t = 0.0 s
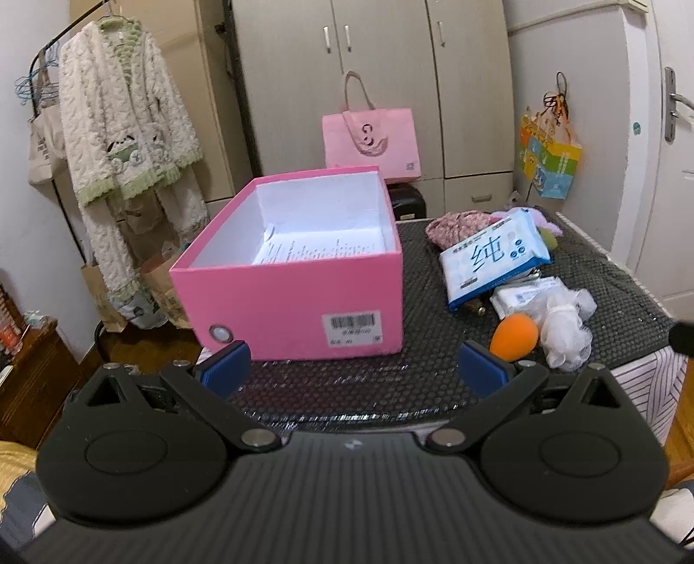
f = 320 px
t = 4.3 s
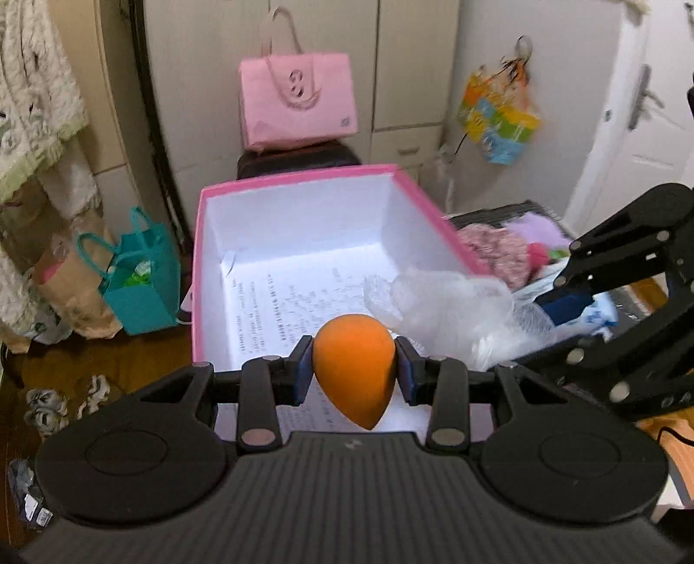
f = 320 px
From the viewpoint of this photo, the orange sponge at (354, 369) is 13 cm away.
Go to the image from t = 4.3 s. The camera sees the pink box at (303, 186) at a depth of 32 cm.
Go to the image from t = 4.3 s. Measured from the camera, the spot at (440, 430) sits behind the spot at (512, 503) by 2 cm.
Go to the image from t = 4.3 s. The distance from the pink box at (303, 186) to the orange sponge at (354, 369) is 24 cm.
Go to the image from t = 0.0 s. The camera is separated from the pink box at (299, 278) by 26 cm.
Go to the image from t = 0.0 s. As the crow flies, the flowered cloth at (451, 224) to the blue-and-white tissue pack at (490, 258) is 12 cm.
